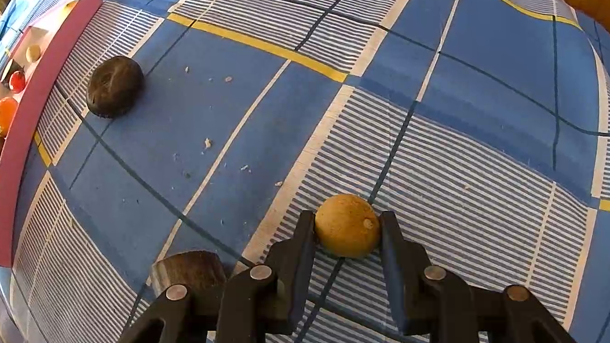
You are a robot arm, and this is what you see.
1. How far should the jaws open to grab the small tan fruit? In millimeters, please. Leave out the unit.
26
2. Give me the range from the camera to the cloth. In millimeters, please. Leave out the unit.
168
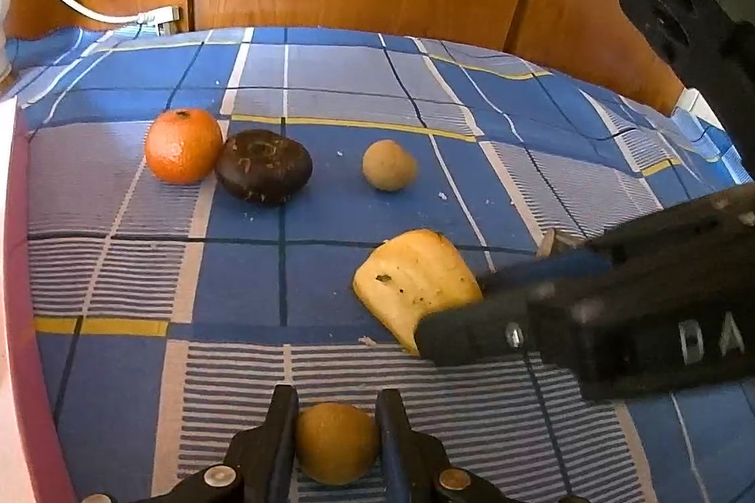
3. Give me the range from the camera to the small tan fruit located at (389,165). In millimeters, please. Leave out the unit.
196
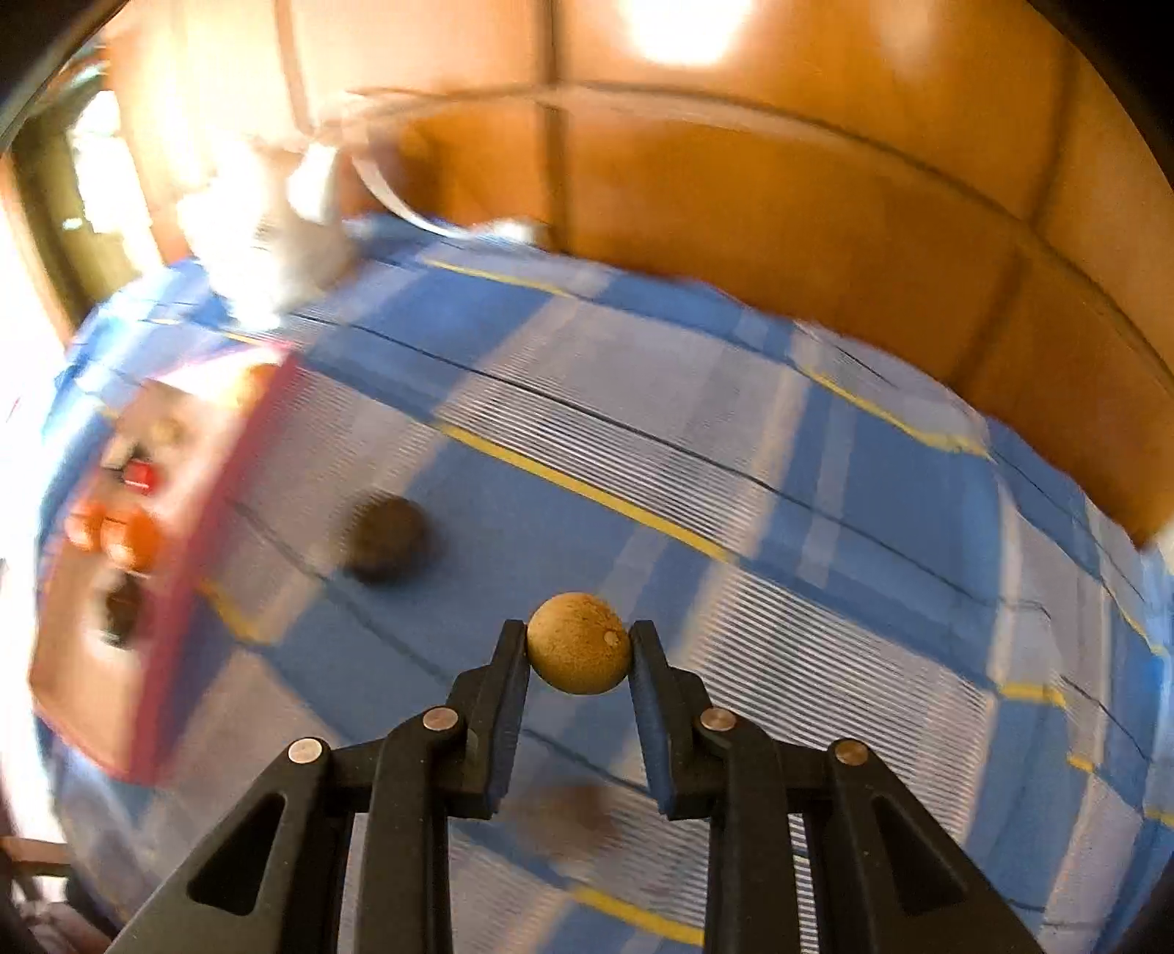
4. Give me the range from the camera to the small tan round fruit. In millimeters, please. Leave out the unit.
104
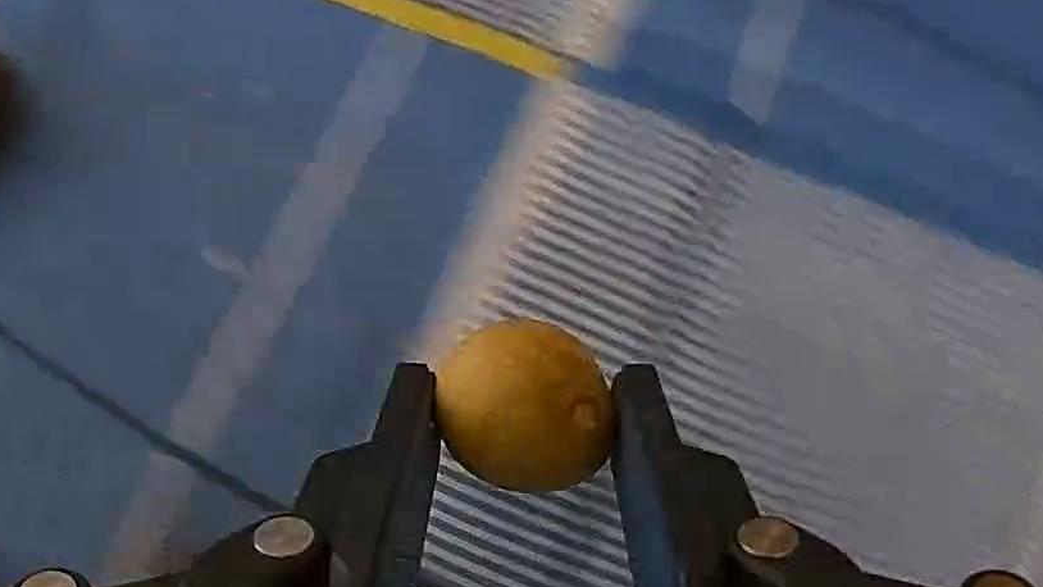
5. Give me the range from the camera to the small tan round fruit. In millimeters, please. Leave out the unit.
105
